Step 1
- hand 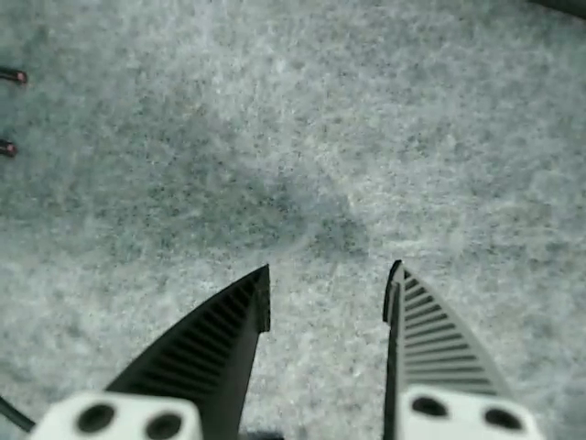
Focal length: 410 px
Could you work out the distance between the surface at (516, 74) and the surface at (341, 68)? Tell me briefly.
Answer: Approximately 5.1 centimetres.
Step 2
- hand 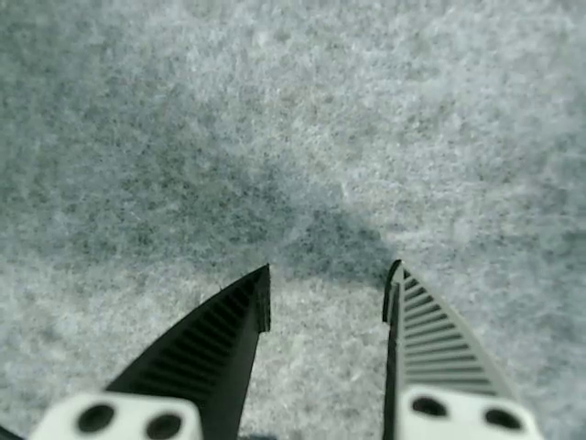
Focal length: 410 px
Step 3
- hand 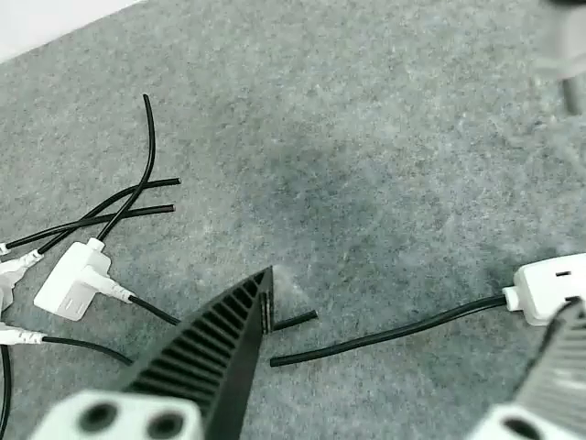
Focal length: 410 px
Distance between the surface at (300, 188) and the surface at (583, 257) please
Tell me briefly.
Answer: It's about 16.2 centimetres.
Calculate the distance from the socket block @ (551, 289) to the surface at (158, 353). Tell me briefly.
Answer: I get 18.8 centimetres.
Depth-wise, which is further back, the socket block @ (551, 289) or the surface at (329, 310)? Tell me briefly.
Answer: The surface at (329, 310) sits farther back.
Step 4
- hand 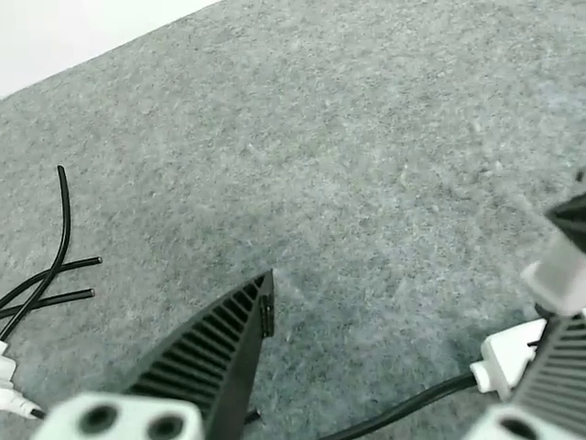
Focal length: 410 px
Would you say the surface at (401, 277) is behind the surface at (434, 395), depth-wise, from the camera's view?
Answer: yes
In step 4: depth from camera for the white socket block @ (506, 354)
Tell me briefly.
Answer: 17.1 centimetres from the camera.
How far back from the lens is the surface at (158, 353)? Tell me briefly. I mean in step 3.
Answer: 8.9 centimetres from the camera.
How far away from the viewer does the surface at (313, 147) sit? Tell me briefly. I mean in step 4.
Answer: Roughly 27.4 centimetres.
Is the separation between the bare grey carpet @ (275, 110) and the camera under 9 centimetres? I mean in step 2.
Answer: no
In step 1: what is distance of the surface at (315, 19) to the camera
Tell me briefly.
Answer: Approximately 12.0 centimetres.
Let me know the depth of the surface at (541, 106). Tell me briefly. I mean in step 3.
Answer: Looks like 25.3 centimetres.
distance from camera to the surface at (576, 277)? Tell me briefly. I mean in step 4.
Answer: I'd estimate 10.2 centimetres.
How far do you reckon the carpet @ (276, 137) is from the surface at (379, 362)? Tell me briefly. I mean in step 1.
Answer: My estimate is 8.3 centimetres.
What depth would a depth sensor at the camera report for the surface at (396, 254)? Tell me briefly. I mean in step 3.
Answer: It's roughly 24.3 centimetres from the lens.
